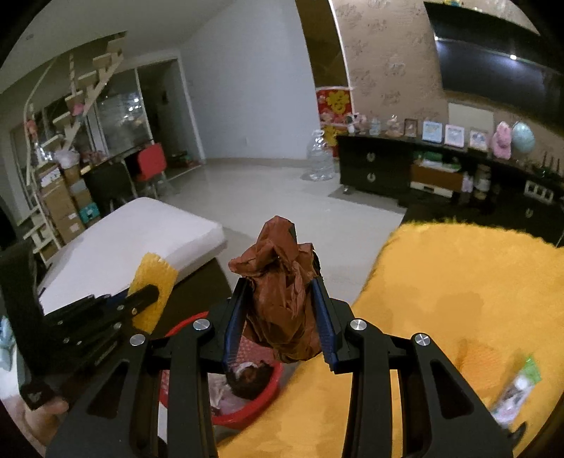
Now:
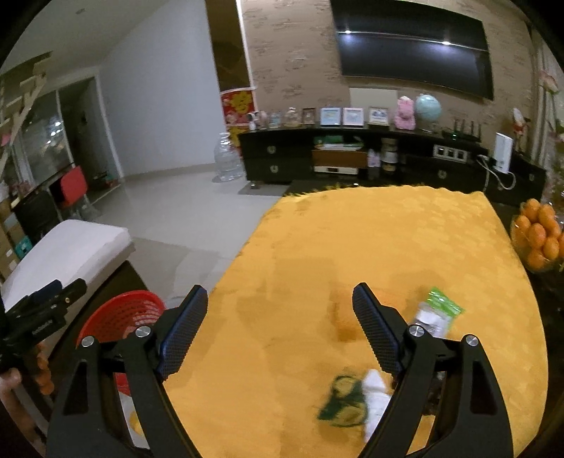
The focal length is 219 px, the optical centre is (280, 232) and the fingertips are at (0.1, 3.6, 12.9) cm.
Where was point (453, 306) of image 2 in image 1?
[537, 375]
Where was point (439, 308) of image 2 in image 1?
[529, 376]
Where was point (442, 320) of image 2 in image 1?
[528, 388]
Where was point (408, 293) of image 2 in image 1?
[507, 355]
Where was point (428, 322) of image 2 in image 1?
[520, 388]
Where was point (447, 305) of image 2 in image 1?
[534, 374]
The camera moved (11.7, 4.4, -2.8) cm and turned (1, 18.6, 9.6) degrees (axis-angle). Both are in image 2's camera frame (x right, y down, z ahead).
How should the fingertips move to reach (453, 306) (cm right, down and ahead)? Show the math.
Same point in image 1: (537, 375)
Lens distortion: too large to triangulate
Depth by eye ≈ 20.4 cm
Right of the camera ≈ 22.6 cm
Down from the camera ≈ 9.6 cm
From the fingertips = (right, down, depth) - fingertips = (22.6, 9.6, 20.4) - (0.1, 3.6, 12.9) = (22.5, 6.0, 7.5) cm
Would the fingertips close on that exact spot? no
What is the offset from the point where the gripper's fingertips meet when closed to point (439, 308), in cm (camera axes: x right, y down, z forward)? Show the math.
Same point in image 1: (529, 376)
Lens distortion: too large to triangulate
Depth by eye ≈ 21.4 cm
Right of the camera ≈ 20.6 cm
Down from the camera ≈ 9.8 cm
From the fingertips = (right, down, depth) - fingertips = (20.6, 9.8, 21.4) - (0.1, 3.6, 12.9) = (20.5, 6.2, 8.5) cm
Would the fingertips close on that exact spot? no
